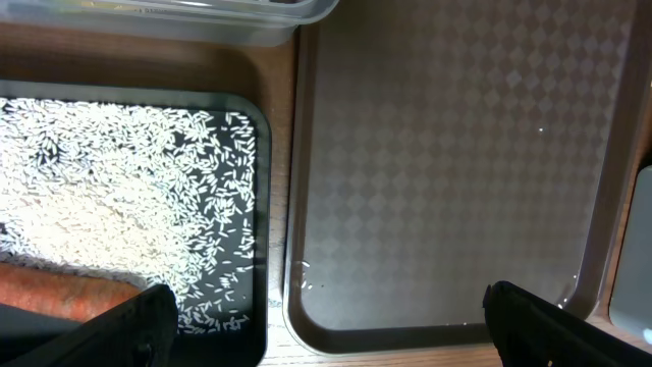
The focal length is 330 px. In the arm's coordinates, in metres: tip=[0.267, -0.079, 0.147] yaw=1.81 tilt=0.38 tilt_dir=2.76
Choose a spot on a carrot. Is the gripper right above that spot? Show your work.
Carrot: pixel (62, 296)
Going straight down, the gripper lands at: (279, 198)
Offset right in the picture ≈ -0.138 m
Offset up in the picture ≈ -0.055 m
Picture right, in the arm's axes = (cos(yaw), sin(yaw)) = (cos(1.81), sin(1.81)) = (-0.237, 0.972)
Picture up, in the arm's axes = (-sin(yaw), cos(yaw)) = (-0.972, -0.237)
Move = offset right * picture right + offset up * picture up = -0.138 * (-0.237, 0.972) + (-0.055) * (-0.972, -0.237) = (0.086, -0.121) m
Target = tip + move = (0.267, -0.079) + (0.086, -0.121) = (0.353, -0.200) m
Length of the move = sqrt(0.086^2 + (-0.121)^2) = 0.148 m
Lined up (within 0.02 m)? 0.148 >= 0.02, so no
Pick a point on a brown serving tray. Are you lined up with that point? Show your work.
Brown serving tray: pixel (472, 97)
Going straight down, the gripper lands at: (279, 198)
Offset right in the picture ≈ 0.153 m
Offset up in the picture ≈ 0.078 m
Picture right, in the arm's axes = (cos(yaw), sin(yaw)) = (cos(1.81), sin(1.81)) = (-0.237, 0.972)
Picture up, in the arm's axes = (-sin(yaw), cos(yaw)) = (-0.972, -0.237)
Move = offset right * picture right + offset up * picture up = 0.153 * (-0.237, 0.972) + 0.078 * (-0.972, -0.237) = (-0.112, 0.130) m
Target = tip + move = (0.267, -0.079) + (-0.112, 0.130) = (0.155, 0.051) m
Length of the move = sqrt((-0.112)^2 + 0.130^2) = 0.172 m
Lined up (within 0.02 m)? 0.172 >= 0.02, so no
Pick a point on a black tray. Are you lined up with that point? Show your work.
Black tray: pixel (231, 348)
Going straight down, the gripper lands at: (279, 198)
Offset right in the picture ≈ -0.038 m
Offset up in the picture ≈ -0.112 m
Picture right, in the arm's axes = (cos(yaw), sin(yaw)) = (cos(1.81), sin(1.81)) = (-0.237, 0.972)
Picture up, in the arm's axes = (-sin(yaw), cos(yaw)) = (-0.972, -0.237)
Move = offset right * picture right + offset up * picture up = -0.038 * (-0.237, 0.972) + (-0.112) * (-0.972, -0.237) = (0.118, -0.010) m
Target = tip + move = (0.267, -0.079) + (0.118, -0.010) = (0.385, -0.089) m
Length of the move = sqrt(0.118^2 + (-0.010)^2) = 0.118 m
Lined up (within 0.02 m)? 0.118 >= 0.02, so no
